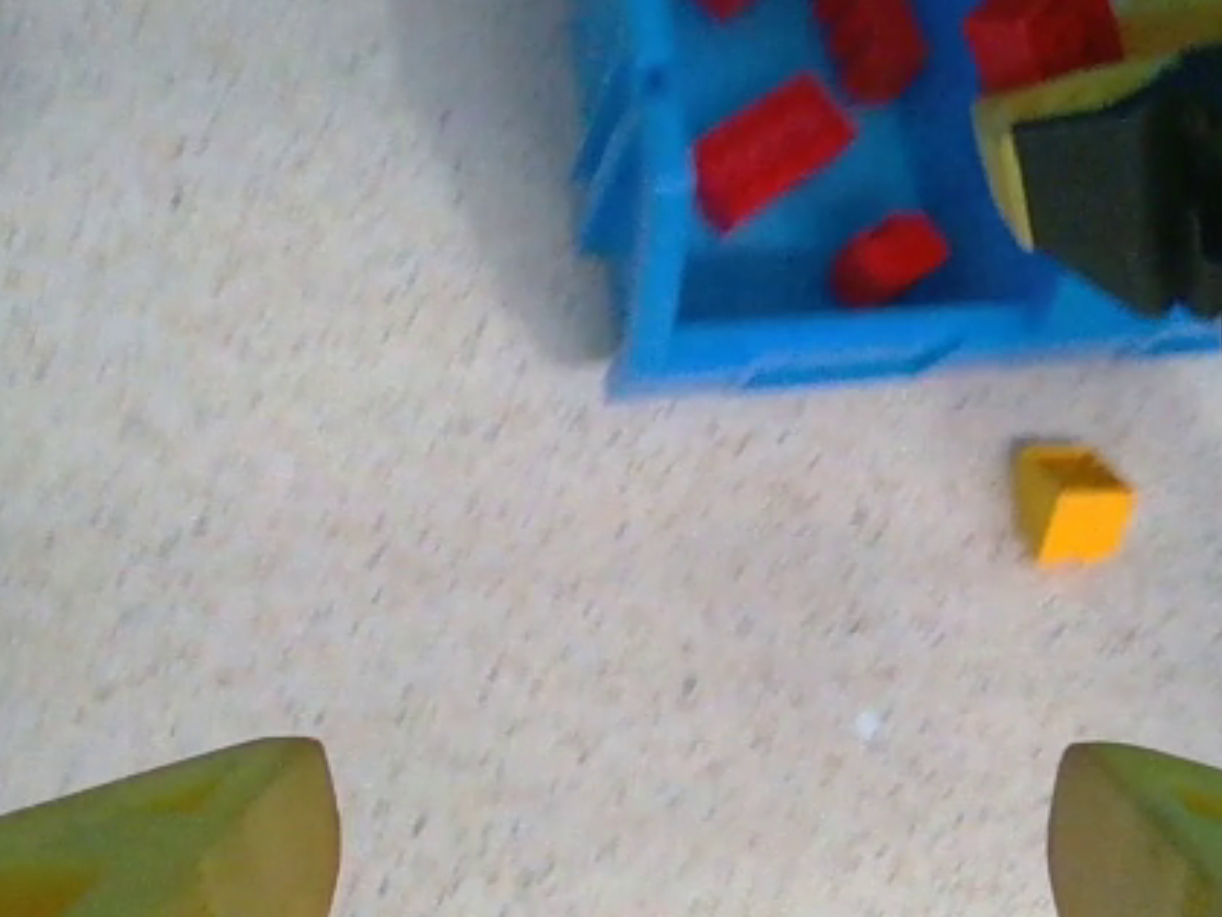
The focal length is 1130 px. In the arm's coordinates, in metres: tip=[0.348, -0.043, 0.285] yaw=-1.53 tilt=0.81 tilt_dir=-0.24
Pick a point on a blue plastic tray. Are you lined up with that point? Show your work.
Blue plastic tray: pixel (819, 355)
Going straight down, the gripper lands at: (442, 753)
Gap right in the picture: about 0.105 m
Gap up in the picture: about 0.122 m
Picture right, in the arm's axes = (cos(yaw), sin(yaw)) = (cos(-1.53), sin(-1.53)) = (0.041, -0.999)
Picture up, in the arm's axes = (-sin(yaw), cos(yaw)) = (0.999, 0.041)
Move = gap right * picture right + gap up * picture up = 0.105 * (0.041, -0.999) + 0.122 * (0.999, 0.041) = (0.126, -0.100) m
New position = tip + move = (0.348, -0.043) + (0.126, -0.100) = (0.474, -0.143) m
Distance to move = sqrt(0.126^2 + (-0.100)^2) = 0.161 m
Lined up (within 0.02 m)? 0.161 >= 0.02, so no
